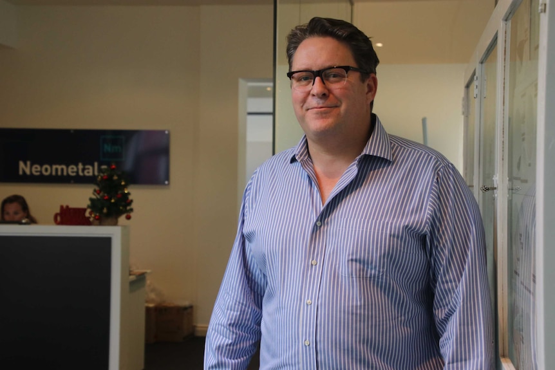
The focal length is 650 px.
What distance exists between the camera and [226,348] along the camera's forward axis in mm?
1717

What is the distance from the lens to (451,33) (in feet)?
9.61

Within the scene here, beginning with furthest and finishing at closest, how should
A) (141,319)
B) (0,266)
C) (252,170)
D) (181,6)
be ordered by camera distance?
(252,170), (181,6), (141,319), (0,266)

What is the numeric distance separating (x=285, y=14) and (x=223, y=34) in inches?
133

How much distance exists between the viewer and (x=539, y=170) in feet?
3.65

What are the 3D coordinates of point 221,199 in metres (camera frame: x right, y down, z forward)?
(-0.51, 0.13, 6.04)

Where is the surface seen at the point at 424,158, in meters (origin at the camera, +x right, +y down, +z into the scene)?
(0.34, -0.06, 1.52)

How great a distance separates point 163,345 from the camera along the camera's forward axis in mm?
5777

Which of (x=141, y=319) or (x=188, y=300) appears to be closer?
(x=141, y=319)

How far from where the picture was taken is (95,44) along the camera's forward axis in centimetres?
616

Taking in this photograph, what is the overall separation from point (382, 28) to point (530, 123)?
6.27 ft

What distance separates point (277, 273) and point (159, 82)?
483 cm

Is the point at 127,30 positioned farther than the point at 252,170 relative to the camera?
No

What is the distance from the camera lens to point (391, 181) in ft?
5.03

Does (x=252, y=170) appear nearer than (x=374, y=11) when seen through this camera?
No

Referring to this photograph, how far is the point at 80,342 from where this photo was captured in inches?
153

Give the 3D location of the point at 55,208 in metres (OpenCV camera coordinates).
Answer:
(-2.13, 0.22, 6.28)

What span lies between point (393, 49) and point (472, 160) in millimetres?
766

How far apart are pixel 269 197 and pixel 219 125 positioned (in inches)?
174

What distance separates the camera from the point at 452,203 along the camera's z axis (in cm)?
146

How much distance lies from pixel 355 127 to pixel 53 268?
286cm

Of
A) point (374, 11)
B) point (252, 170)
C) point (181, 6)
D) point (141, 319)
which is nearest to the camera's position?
point (374, 11)

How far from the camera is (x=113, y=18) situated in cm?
611
